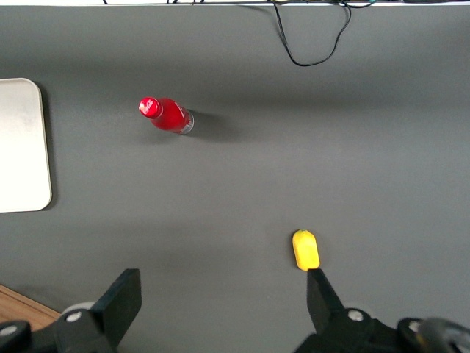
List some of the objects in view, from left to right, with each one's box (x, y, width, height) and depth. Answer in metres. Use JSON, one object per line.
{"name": "red bottle", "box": [139, 97, 55, 38], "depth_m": 0.428}
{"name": "yellow plastic object", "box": [292, 230, 28, 41], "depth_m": 0.576}

